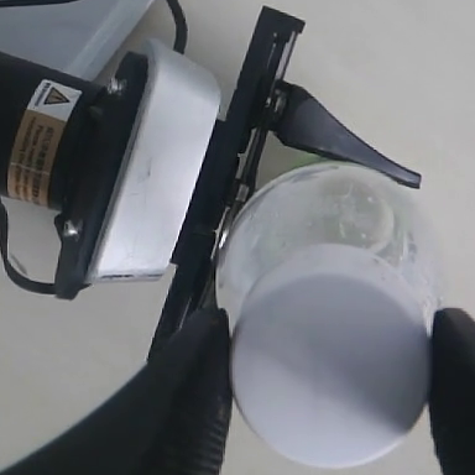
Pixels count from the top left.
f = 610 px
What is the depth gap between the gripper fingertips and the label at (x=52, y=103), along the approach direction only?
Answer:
13.2 cm
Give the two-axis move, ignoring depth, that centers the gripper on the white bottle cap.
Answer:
right: 0.1 cm, up: 1.7 cm
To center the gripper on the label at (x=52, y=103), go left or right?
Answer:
left
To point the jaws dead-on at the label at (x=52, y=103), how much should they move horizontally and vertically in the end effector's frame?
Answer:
left: 10.5 cm, up: 2.0 cm
